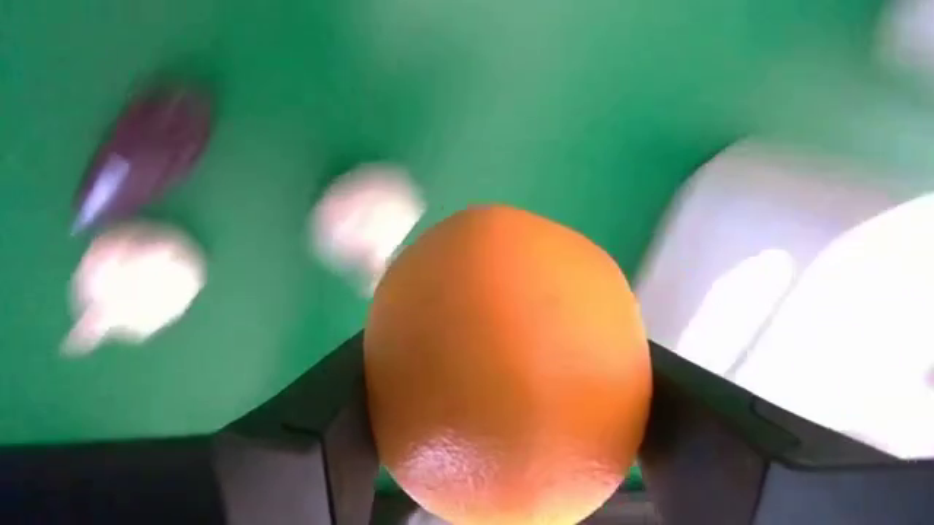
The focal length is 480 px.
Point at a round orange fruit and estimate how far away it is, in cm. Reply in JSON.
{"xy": [505, 363], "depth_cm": 7.0}
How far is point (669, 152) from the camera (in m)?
0.212
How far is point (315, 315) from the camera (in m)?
0.205
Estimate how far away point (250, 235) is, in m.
0.180
